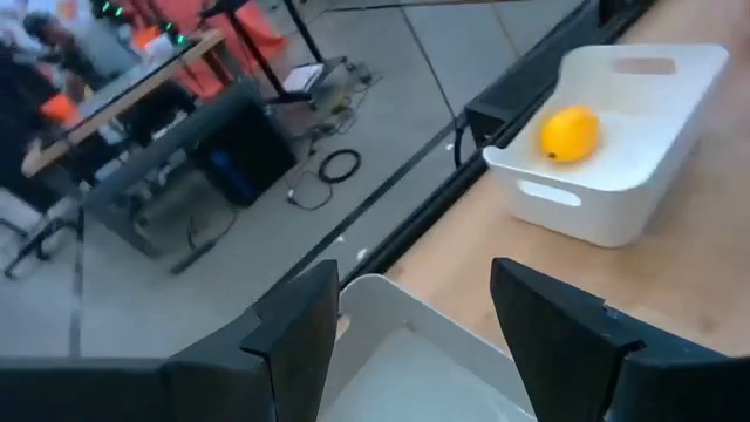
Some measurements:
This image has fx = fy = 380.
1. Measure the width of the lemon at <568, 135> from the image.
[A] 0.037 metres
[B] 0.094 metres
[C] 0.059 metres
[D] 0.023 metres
[C]
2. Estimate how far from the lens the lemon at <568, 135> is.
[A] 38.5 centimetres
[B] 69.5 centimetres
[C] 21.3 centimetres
[A]
